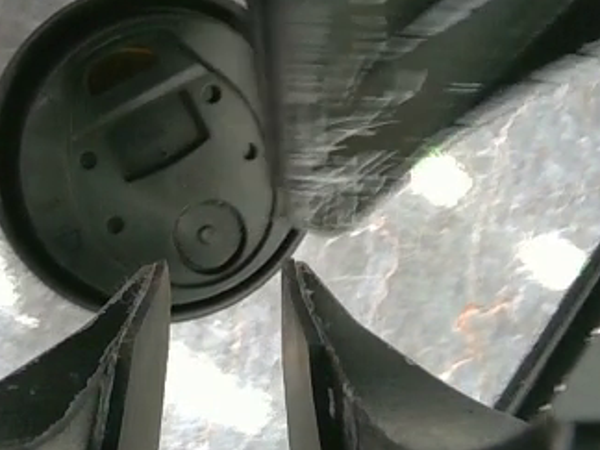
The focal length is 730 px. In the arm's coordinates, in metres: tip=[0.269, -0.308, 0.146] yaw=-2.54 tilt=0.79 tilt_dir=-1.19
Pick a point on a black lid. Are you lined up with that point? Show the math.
Black lid: at (128, 163)
Where the gripper would land if lowered straight down: (195, 248)
Offset right in the picture ~ -0.016 m
Offset up in the picture ~ 0.022 m
Picture right, in the arm's axes = (cos(yaw), sin(yaw)) = (cos(-2.54), sin(-2.54)) = (-0.824, -0.566)
Picture up, in the arm's axes = (-sin(yaw), cos(yaw)) = (0.566, -0.824)
Move = offset right * picture right + offset up * picture up = -0.016 * (-0.824, -0.566) + 0.022 * (0.566, -0.824) = (0.026, -0.009) m
Goal = tip + move = (0.269, -0.308) + (0.026, -0.009) = (0.295, -0.317) m
Distance to move = sqrt(0.026**2 + (-0.009)**2) = 0.028 m
Lined up (within 0.02 m)? 0.028 >= 0.02, so no
